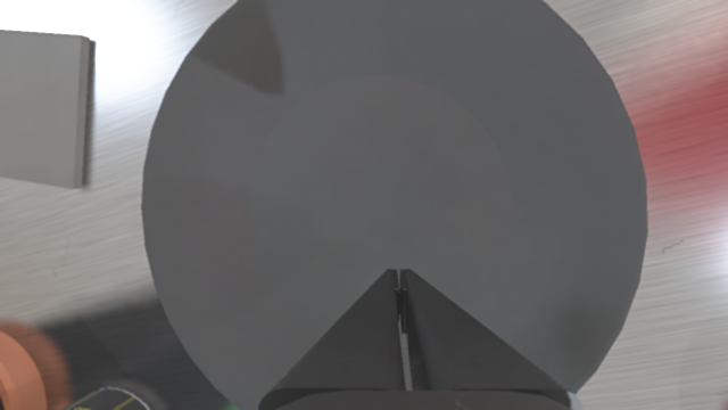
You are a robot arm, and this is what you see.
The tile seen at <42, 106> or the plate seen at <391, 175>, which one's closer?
the plate

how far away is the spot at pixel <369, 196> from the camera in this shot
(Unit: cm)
~24.3 cm

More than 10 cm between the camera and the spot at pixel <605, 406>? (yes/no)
yes

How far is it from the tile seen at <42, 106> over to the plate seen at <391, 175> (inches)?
~8.3 in

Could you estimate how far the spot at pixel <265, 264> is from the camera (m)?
~0.260 m

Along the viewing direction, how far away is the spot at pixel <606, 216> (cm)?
~20.1 cm

